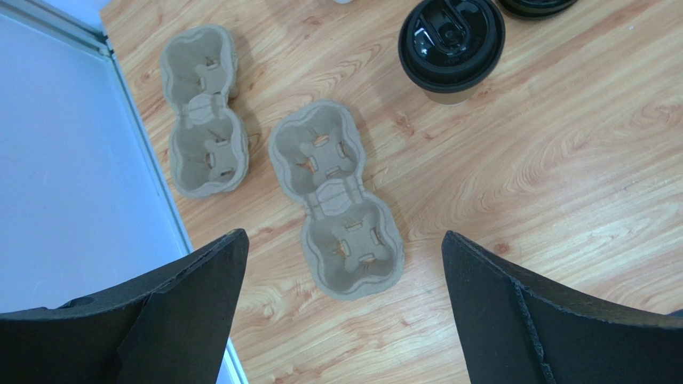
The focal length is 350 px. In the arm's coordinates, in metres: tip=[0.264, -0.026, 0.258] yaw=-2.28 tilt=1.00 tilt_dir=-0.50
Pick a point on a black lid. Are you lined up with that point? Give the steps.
Black lid: at (452, 36)
Where the gripper would land if lowered vertically: (414, 232)
Gap right in the image ~ 0.046 m
Gap up in the image ~ 0.163 m
Image right, in the arm's axes = (cos(yaw), sin(yaw)) = (cos(-2.28), sin(-2.28)) = (-0.651, -0.759)
Image up, in the arm's axes = (-sin(yaw), cos(yaw)) = (0.759, -0.651)
Move = gap right * image right + gap up * image up = 0.046 * (-0.651, -0.759) + 0.163 * (0.759, -0.651) = (0.094, -0.141) m
Target = tip + move = (0.264, -0.026) + (0.094, -0.141) = (0.358, -0.167) m
Length of the move = sqrt(0.094**2 + (-0.141)**2) = 0.169 m
Lined up (within 0.02 m)? 0.169 >= 0.02, so no
